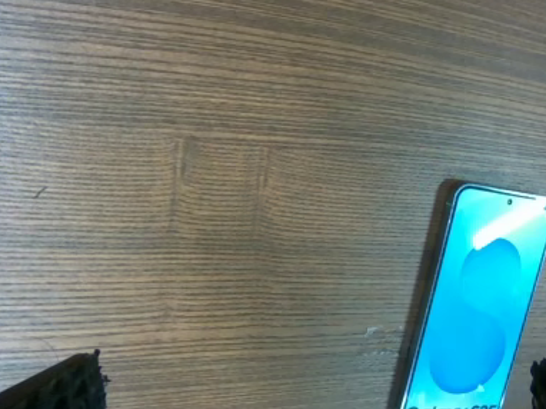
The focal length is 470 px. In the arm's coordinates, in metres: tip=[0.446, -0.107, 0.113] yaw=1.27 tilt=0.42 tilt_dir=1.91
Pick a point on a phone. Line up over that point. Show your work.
Phone: at (496, 226)
Going straight down, the gripper lands at: (232, 237)
Error right in the image ≈ 0.140 m
Error up in the image ≈ -0.003 m
Image right, in the arm's axes = (cos(yaw), sin(yaw)) = (cos(1.27), sin(1.27)) = (0.296, 0.955)
Image up, in the arm's axes = (-sin(yaw), cos(yaw)) = (-0.955, 0.296)
Move = error right × image right + error up × image up = 0.140 × (0.296, 0.955) + (-0.003) × (-0.955, 0.296) = (0.044, 0.133) m
Goal = tip + move = (0.446, -0.107) + (0.044, 0.133) = (0.490, 0.026) m
Length of the move = √(0.044² + 0.133²) = 0.140 m
Already lined up (within 0.02 m)? 0.140 ≥ 0.02, so no
